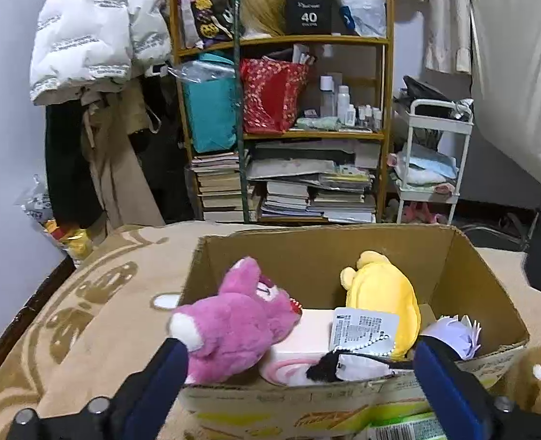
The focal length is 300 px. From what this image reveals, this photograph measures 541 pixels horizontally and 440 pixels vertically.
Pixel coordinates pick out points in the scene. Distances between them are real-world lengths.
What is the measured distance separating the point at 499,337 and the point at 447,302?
0.09 meters

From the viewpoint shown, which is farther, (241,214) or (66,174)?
(241,214)

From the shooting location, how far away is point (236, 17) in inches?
31.73

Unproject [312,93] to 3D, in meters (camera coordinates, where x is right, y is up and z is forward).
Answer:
(0.138, 0.457, 1.008)

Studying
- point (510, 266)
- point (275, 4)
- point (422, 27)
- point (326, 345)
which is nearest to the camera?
point (326, 345)

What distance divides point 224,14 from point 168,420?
104.6 cm

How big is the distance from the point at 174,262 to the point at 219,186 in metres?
0.65

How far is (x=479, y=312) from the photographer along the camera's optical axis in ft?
0.67

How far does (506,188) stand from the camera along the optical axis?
1.12 meters

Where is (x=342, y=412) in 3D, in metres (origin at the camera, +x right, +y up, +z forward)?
(0.045, -0.125, 0.163)

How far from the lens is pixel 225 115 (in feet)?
3.00

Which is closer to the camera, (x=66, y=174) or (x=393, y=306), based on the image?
(x=393, y=306)

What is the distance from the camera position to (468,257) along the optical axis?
0.23m

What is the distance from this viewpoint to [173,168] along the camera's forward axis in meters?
1.15

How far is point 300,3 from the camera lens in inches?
29.75

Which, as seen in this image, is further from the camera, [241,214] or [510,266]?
[241,214]

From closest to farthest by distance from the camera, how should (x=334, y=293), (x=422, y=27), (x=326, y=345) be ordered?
(x=326, y=345), (x=334, y=293), (x=422, y=27)

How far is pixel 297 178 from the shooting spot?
106.6cm

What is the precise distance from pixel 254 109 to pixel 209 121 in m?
0.15

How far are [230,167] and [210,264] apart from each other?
0.77 m

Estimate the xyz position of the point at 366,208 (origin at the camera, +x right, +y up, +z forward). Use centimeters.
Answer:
(34.9, 4.9, 106.7)

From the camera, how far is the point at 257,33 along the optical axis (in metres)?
0.86

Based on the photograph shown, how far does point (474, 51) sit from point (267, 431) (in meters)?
1.15
